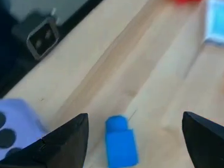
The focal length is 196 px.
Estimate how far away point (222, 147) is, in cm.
7.2
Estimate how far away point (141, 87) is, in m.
0.277
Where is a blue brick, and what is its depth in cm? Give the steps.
Pixel: (122, 142)
Edge pixels: (118, 115), (123, 167)
Size in pixels = sqrt((123 - 118)^2 + (167 - 115)^2) = 52 px
True size: about 5.9 cm
Distance = focal length * true size / size in pixels = 196 * 5.9 / 52 = 22.2 cm
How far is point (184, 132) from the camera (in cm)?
10.4
